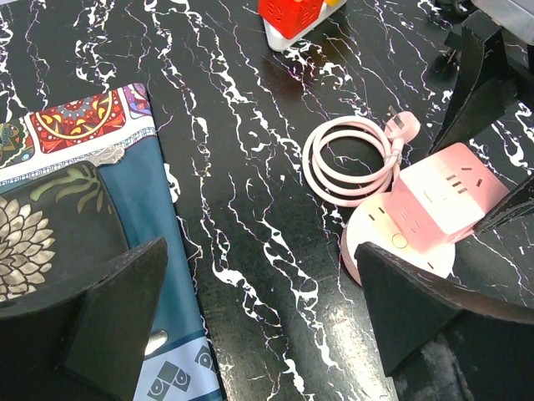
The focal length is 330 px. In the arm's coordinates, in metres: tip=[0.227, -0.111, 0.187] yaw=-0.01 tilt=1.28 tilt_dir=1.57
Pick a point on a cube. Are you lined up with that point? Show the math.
Cube: pixel (442, 196)
Where the gripper would land if lowered straight down: (272, 298)
Error right in the image ~ 0.126 m
Error up in the image ~ 0.058 m
Image right, in the arm's axes = (cos(yaw), sin(yaw)) = (cos(-0.01), sin(-0.01)) = (1.000, -0.010)
Image up, in the arm's axes = (-sin(yaw), cos(yaw)) = (0.010, 1.000)
Move = error right * image right + error up * image up = 0.126 * (1.000, -0.010) + 0.058 * (0.010, 1.000) = (0.127, 0.057) m
Target = tip + move = (0.227, -0.111) + (0.127, 0.057) = (0.354, -0.054) m
Distance to move = sqrt(0.127**2 + 0.057**2) = 0.139 m
Lined up (within 0.02 m)? 0.139 >= 0.02, so no
